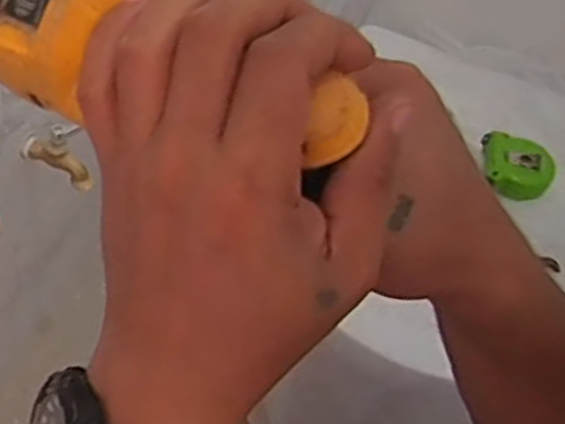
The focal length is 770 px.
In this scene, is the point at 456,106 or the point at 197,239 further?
the point at 456,106

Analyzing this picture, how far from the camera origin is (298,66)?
0.222m

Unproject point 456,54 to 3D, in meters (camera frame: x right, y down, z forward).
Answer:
(0.198, -0.184, 0.925)

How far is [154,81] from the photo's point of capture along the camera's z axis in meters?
0.232

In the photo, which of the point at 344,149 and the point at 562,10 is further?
the point at 562,10

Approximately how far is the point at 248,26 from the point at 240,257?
68 mm

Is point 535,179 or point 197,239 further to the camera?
point 535,179

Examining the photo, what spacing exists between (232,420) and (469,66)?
748mm

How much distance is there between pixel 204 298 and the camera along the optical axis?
23.7cm

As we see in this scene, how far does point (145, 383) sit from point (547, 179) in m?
0.642

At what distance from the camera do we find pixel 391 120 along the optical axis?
26.1 cm

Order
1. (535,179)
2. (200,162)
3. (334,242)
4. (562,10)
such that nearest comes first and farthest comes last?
1. (200,162)
2. (334,242)
3. (535,179)
4. (562,10)

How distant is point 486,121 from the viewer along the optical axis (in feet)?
3.129

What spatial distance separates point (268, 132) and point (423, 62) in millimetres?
765

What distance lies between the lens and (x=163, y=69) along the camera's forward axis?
0.230 m

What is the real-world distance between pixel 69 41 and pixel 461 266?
16.9 cm

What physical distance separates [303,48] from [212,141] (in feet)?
0.124

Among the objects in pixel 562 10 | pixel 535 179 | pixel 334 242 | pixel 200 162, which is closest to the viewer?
pixel 200 162

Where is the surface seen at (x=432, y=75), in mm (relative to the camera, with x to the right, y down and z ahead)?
(175, -164, 950)

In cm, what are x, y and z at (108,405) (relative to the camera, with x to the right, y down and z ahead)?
(-6.0, 6.7, 26.2)

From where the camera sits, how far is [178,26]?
22.8cm

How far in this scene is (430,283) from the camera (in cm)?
31.0

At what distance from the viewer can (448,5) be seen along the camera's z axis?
962mm
